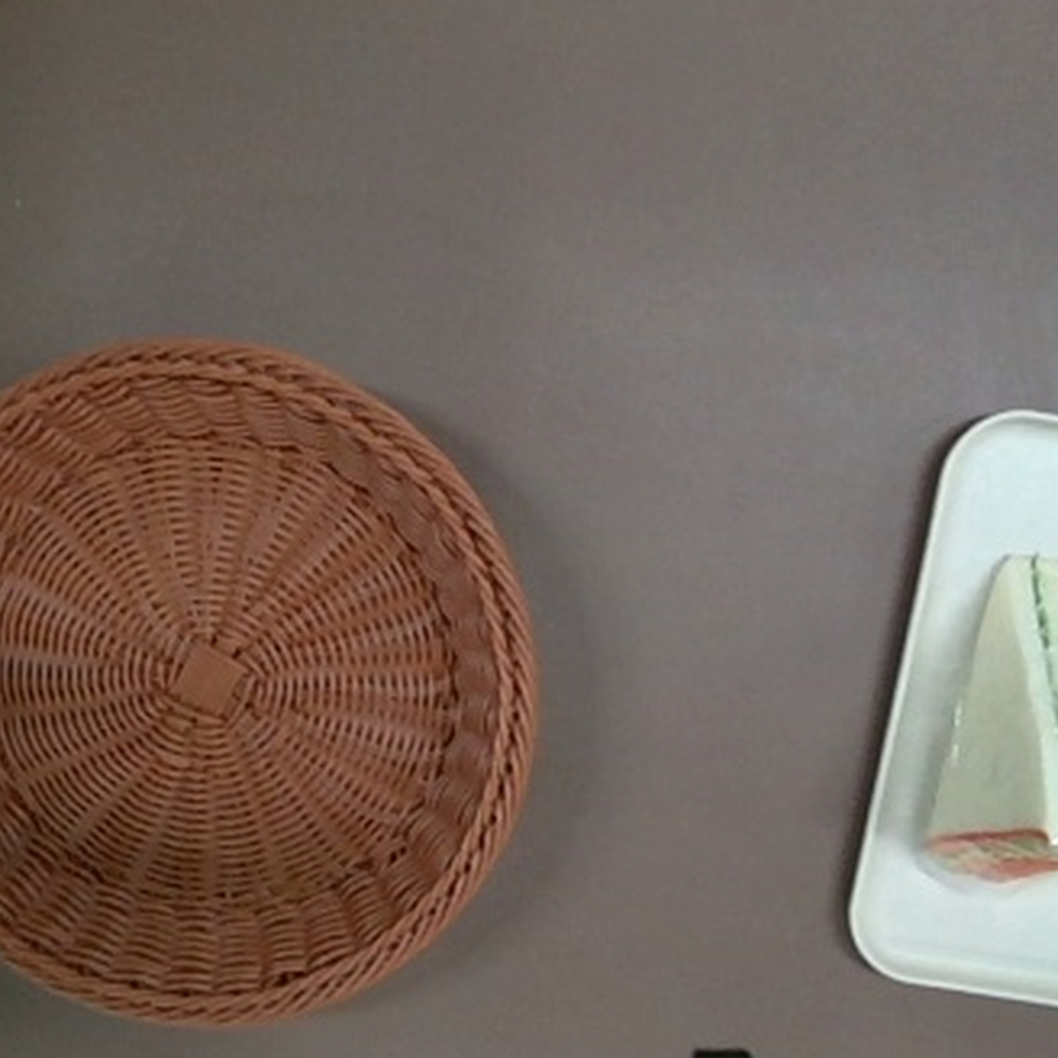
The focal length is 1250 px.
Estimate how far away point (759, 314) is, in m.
0.55
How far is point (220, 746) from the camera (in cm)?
57.3
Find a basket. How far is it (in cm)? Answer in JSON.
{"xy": [198, 672], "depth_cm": 56.7}
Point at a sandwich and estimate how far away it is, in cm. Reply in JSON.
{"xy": [1043, 775], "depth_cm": 49.6}
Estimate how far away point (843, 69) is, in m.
0.54
